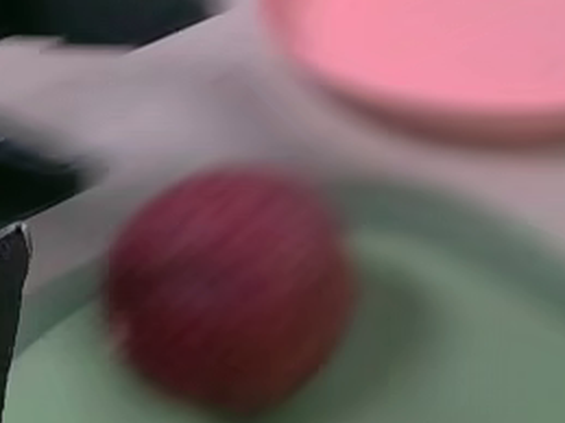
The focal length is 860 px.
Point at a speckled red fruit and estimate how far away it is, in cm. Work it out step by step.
Location: (232, 282)
Edge pixels: (145, 375), (321, 199)
Size in pixels = √((321 − 145)² + (375 − 199)²) = 249 px
Physical size ≈ 5.8 cm
Depth = focal length × physical size / size in pixels = 860 × 5.8 / 249 = 20.0 cm
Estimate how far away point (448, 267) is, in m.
0.245
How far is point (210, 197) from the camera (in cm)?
20.1
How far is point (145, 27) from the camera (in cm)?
22.2
